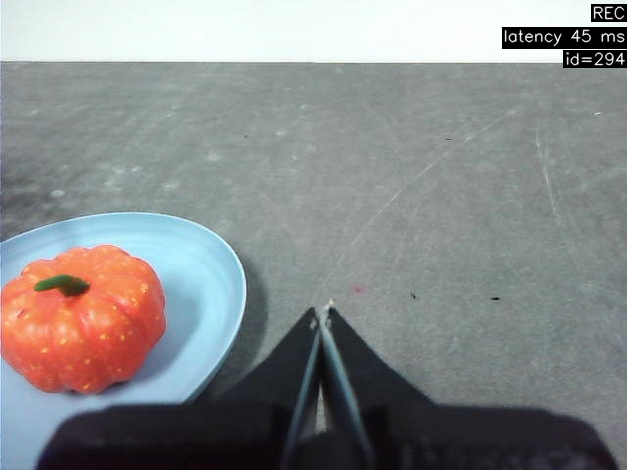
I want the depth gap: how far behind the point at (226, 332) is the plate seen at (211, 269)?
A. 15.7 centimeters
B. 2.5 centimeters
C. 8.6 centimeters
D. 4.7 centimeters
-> D
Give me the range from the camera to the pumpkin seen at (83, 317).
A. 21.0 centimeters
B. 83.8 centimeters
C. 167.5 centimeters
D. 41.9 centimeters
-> A
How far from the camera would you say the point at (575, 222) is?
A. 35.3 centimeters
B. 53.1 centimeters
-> A
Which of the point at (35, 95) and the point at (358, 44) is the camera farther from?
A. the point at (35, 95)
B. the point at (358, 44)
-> B
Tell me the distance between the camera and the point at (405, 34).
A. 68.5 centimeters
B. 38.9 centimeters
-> A
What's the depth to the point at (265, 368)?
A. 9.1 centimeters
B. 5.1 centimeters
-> A
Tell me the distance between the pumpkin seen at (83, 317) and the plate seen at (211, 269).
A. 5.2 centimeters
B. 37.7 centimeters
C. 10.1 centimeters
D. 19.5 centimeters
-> C
